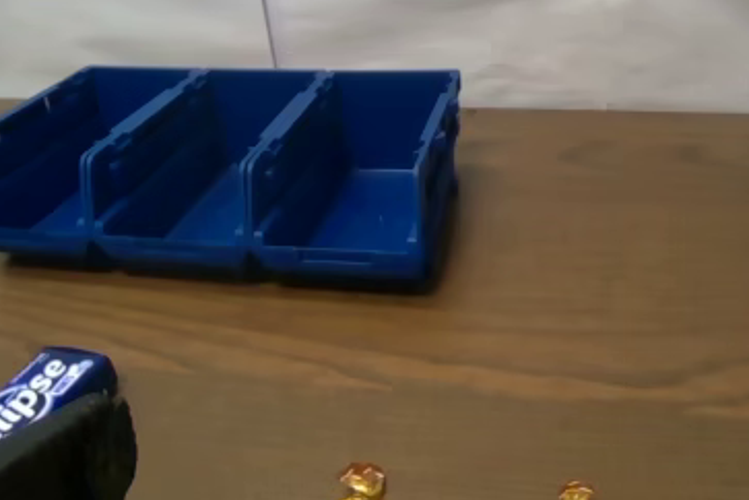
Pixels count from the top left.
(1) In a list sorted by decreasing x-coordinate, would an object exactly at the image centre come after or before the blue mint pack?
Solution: before
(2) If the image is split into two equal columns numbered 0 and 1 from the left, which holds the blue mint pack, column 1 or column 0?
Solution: column 0
